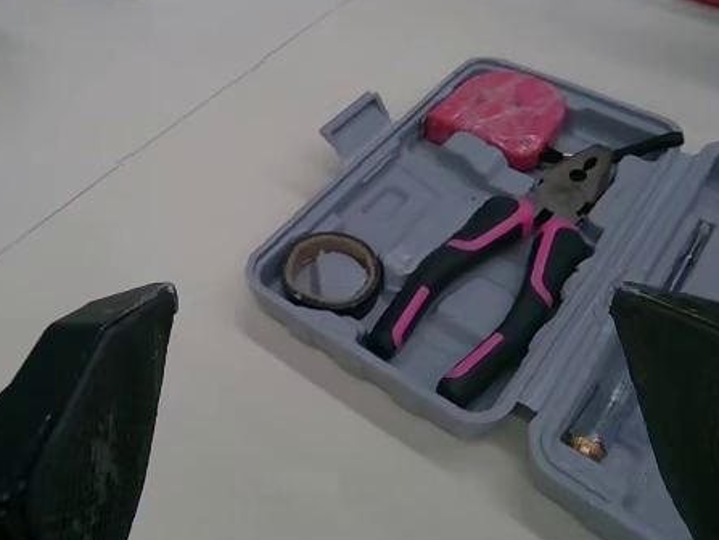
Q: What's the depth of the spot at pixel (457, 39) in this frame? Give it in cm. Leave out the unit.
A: 39.8
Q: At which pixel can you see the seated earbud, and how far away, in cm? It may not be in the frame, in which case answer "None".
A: None
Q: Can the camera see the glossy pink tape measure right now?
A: yes
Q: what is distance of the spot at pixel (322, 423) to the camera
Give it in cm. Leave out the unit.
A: 23.4
